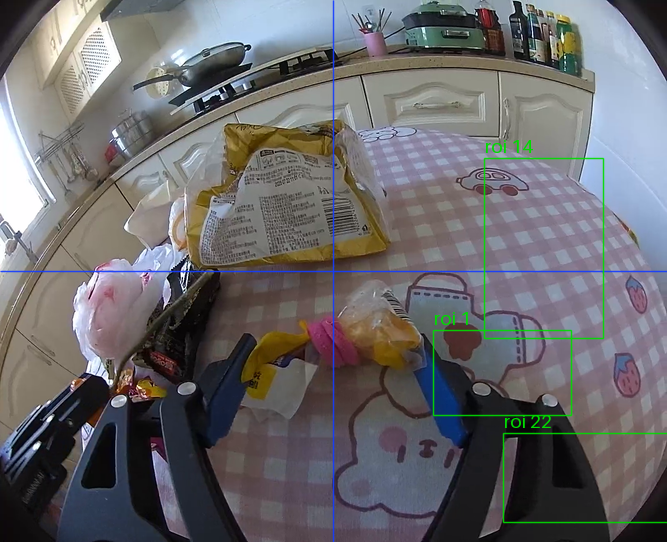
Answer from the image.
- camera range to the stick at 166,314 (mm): 138
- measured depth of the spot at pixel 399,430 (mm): 99
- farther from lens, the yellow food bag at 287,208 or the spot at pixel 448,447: yellow food bag at 287,208
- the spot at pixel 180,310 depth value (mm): 151
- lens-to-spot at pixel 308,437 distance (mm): 107
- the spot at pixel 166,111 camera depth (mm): 1113
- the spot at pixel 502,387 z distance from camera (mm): 95
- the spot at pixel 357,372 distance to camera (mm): 125
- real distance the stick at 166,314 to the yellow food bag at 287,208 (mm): 104
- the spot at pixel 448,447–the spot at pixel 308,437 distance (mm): 67
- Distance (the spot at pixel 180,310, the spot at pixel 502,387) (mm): 196
